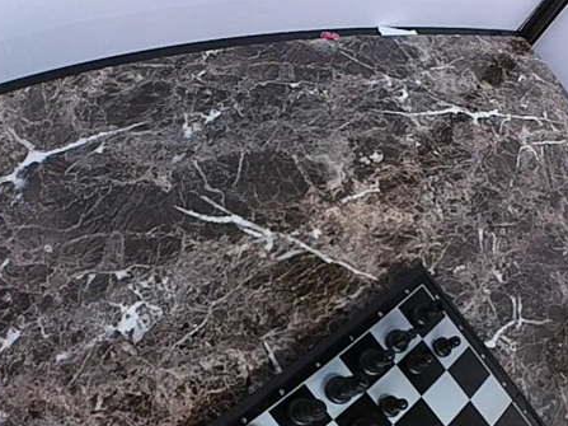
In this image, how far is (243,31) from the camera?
0.470 m

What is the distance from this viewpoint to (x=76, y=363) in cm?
26.1

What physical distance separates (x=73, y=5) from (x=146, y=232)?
0.745ft

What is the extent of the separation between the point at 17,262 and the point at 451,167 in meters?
0.410

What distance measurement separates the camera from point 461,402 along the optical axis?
29.2 cm

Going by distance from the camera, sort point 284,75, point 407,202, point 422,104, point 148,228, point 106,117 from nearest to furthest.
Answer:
point 148,228 < point 106,117 < point 407,202 < point 284,75 < point 422,104

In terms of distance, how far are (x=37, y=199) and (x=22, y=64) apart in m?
0.162

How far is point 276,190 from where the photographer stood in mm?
364

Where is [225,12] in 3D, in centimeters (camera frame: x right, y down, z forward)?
(-6.6, -21.6, 43.5)

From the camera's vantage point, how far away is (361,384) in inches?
10.32

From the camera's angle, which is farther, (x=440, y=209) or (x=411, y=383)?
(x=440, y=209)

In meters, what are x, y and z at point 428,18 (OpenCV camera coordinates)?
(0.210, -0.291, 0.580)

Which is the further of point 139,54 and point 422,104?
point 422,104

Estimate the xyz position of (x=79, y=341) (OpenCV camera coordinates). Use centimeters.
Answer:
(-14.2, 8.6, 26.9)

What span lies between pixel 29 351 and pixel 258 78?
0.320 metres

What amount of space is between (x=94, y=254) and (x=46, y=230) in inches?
1.77

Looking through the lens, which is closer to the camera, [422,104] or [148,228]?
[148,228]

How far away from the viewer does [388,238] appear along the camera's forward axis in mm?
368

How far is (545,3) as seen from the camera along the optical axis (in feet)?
2.076

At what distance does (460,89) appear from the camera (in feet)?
1.655

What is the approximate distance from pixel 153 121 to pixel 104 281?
0.490 feet

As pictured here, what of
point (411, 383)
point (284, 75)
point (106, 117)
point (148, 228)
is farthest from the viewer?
point (284, 75)

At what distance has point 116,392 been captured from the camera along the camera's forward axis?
0.259 metres
